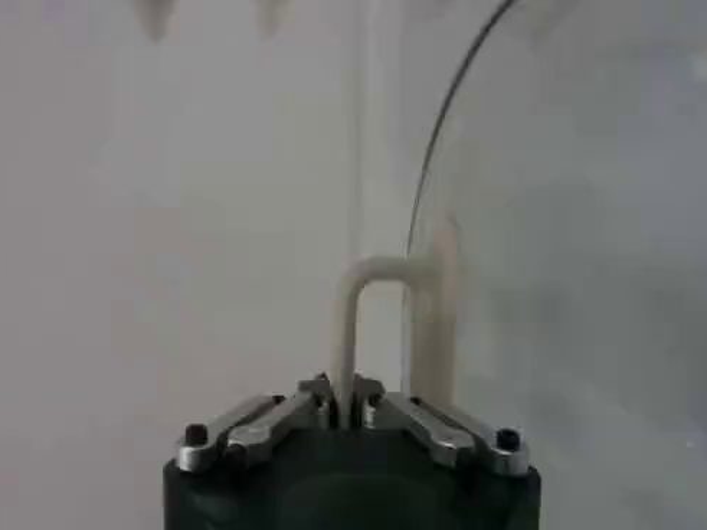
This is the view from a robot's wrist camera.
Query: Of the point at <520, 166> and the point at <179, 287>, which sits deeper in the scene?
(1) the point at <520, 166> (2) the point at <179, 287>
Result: (2)
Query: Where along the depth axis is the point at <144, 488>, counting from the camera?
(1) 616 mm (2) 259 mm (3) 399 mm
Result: (1)
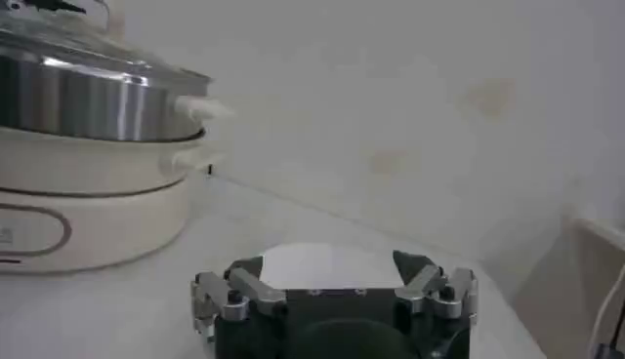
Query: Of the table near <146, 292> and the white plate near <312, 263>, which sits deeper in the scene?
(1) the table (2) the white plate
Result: (2)
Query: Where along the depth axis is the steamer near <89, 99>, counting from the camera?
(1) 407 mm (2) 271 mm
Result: (2)
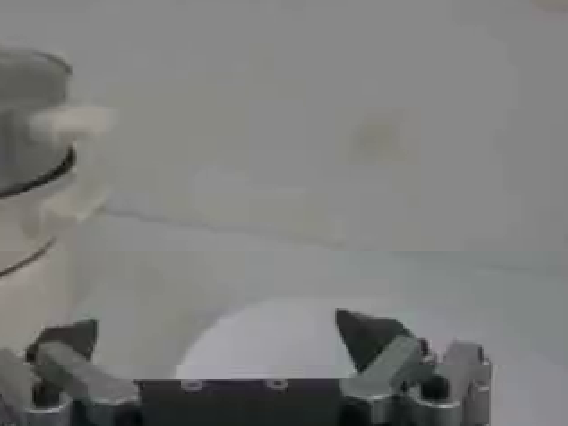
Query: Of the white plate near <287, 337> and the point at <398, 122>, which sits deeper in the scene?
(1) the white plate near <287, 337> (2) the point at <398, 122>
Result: (2)
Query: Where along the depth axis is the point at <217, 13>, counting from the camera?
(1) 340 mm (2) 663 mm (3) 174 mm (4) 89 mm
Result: (2)
